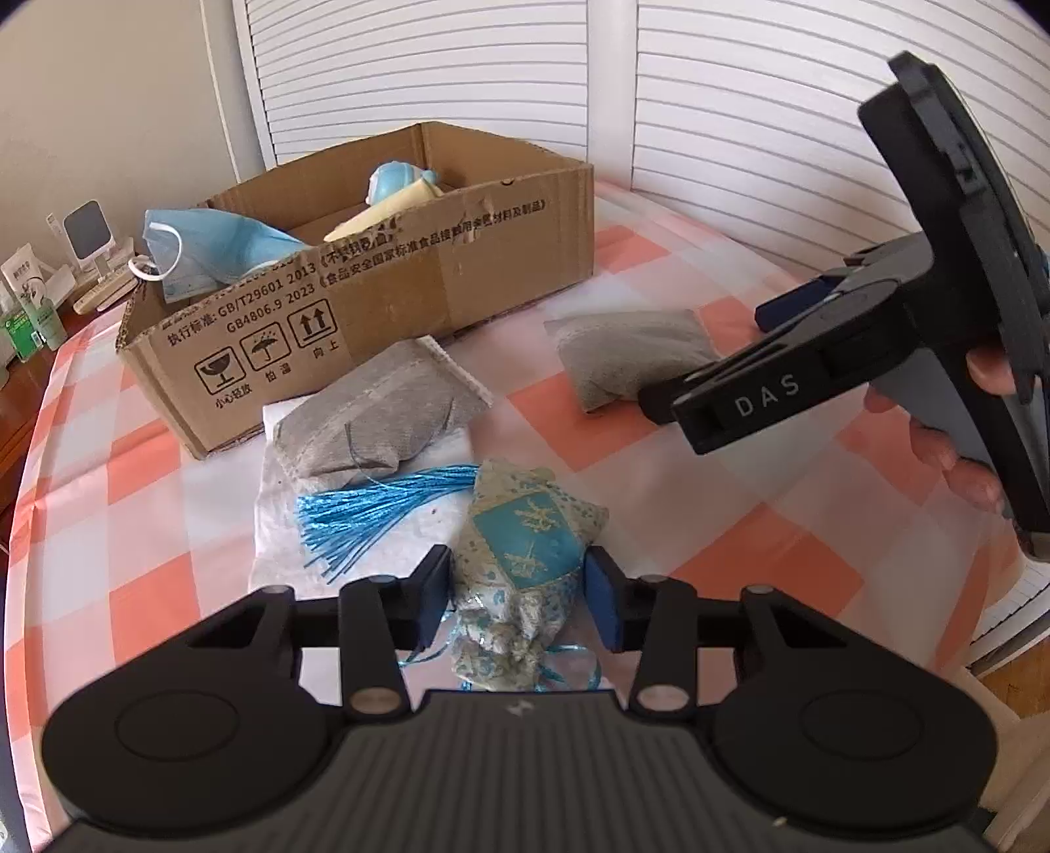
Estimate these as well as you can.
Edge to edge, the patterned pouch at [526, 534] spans 4 cm.
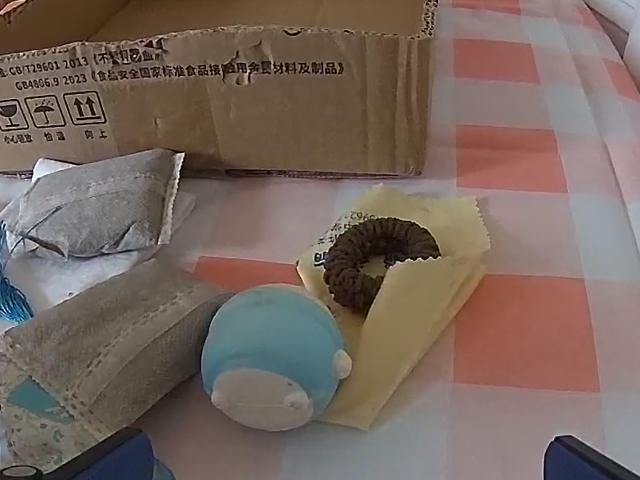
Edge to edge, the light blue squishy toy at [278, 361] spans 5 cm.
